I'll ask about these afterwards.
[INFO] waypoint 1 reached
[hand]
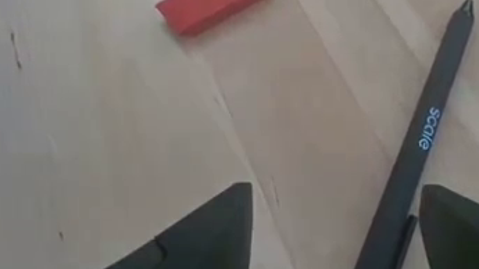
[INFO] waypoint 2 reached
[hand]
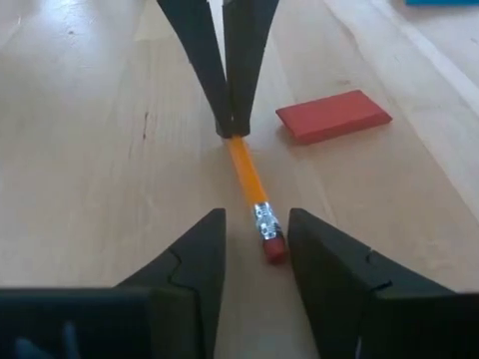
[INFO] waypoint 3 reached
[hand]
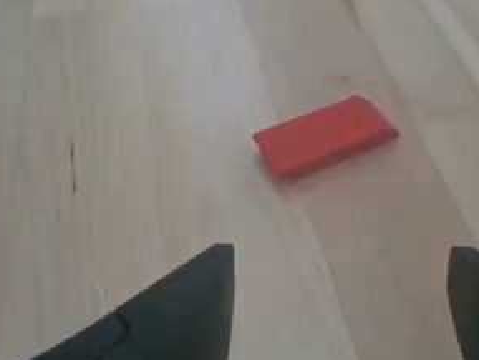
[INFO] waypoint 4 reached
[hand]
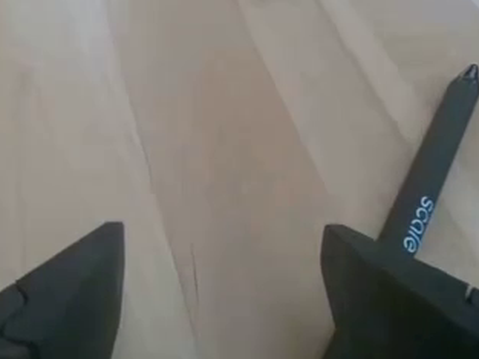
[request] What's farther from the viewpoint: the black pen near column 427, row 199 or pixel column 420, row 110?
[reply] pixel column 420, row 110
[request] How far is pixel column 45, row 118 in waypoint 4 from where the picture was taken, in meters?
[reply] 0.146
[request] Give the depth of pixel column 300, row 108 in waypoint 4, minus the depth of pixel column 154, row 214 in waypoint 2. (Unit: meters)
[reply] 0.066
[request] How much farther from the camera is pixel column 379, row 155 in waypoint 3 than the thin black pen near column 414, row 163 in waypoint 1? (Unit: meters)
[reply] 0.038
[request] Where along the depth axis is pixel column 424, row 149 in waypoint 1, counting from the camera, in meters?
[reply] 0.153
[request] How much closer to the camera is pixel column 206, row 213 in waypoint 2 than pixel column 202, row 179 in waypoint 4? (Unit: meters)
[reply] 0.045
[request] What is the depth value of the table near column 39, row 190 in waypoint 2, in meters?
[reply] 0.110
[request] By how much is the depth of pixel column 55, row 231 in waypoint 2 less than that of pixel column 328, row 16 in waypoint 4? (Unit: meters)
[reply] 0.092
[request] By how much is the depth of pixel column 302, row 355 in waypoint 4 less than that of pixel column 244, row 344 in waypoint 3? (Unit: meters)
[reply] 0.026
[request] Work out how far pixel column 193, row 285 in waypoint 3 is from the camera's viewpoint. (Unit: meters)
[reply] 0.086
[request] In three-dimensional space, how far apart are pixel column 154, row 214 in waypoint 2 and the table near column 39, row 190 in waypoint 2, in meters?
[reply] 0.046
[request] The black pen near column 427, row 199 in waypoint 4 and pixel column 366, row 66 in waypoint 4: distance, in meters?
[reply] 0.057
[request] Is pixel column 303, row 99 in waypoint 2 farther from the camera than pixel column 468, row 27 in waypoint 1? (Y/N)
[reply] N
